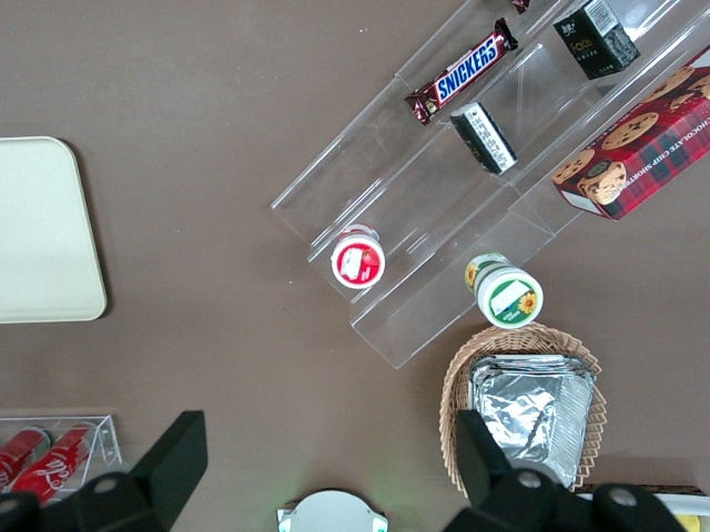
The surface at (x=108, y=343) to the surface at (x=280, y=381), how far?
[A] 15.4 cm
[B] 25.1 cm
B
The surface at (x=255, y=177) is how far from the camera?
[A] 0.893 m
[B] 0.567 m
B
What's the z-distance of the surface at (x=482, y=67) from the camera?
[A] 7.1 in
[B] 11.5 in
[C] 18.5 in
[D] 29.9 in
C
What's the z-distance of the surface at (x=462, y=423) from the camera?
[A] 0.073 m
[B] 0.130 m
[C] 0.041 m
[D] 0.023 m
B
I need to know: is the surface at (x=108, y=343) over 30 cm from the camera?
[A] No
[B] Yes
B
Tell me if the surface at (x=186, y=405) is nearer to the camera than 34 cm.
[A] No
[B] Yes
A
